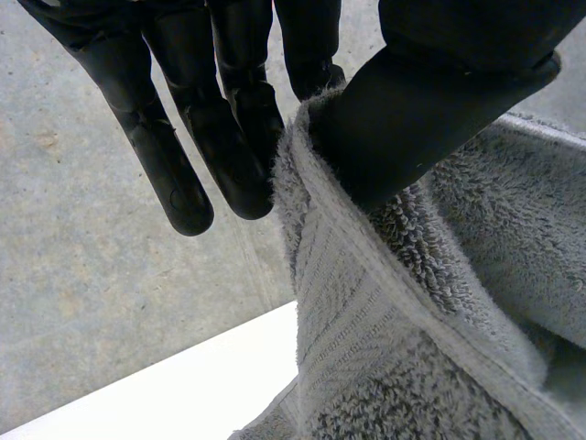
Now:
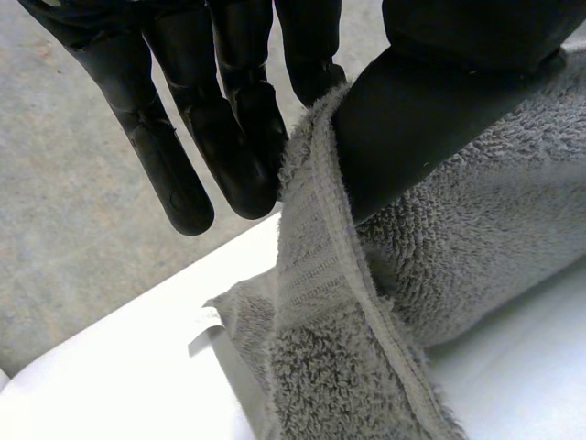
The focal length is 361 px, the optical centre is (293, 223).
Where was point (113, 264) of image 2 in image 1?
[67, 357]
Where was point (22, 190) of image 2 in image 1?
out of view
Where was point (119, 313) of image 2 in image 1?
[57, 416]
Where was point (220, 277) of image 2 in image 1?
[172, 395]
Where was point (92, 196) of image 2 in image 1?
[62, 284]
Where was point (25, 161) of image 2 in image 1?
[1, 242]
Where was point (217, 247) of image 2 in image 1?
[181, 350]
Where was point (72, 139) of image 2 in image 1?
[55, 225]
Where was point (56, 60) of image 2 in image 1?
[58, 150]
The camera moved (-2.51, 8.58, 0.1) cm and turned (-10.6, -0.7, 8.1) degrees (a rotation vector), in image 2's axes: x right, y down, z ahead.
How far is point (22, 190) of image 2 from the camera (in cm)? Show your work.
In image 1: out of view, so can't triangulate
Depth by eye ≈ 56.0 cm
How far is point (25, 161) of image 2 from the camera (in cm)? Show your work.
In image 1: (1, 242)
Lens distortion: small
Without the rotation = (1, 242) rotated by (10.6, 0.7, -8.1) degrees = (10, 216)
Parallax in y = 216 − 161 = 55 px
Pixels from centre = 216 − 223 = -7 px
Depth = (focal length × move down − pixels from centre × move ahead) / parallax = (361 × 8.58 − (-7) × 0.1) / 55 = (3097.38 − (-0.7)) / 55 = 3098.08 / 55 = 56.3 cm
